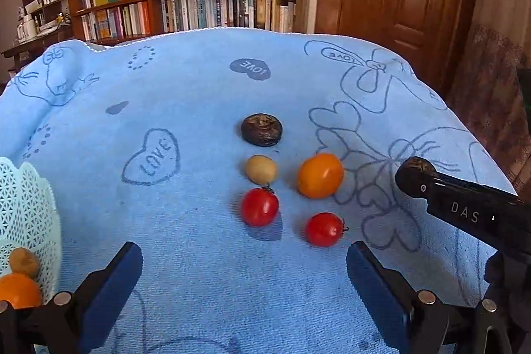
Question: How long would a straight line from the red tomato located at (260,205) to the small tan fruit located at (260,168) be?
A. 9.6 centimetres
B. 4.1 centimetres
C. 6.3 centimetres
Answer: B. 4.1 centimetres

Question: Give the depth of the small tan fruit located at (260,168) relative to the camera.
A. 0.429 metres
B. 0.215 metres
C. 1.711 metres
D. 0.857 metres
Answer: B. 0.215 metres

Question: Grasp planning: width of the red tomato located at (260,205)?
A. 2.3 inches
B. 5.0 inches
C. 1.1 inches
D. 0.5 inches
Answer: C. 1.1 inches

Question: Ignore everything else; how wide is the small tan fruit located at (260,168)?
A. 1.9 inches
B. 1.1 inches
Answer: B. 1.1 inches

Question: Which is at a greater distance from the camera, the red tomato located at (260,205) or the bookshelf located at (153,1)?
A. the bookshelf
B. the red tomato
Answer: A. the bookshelf

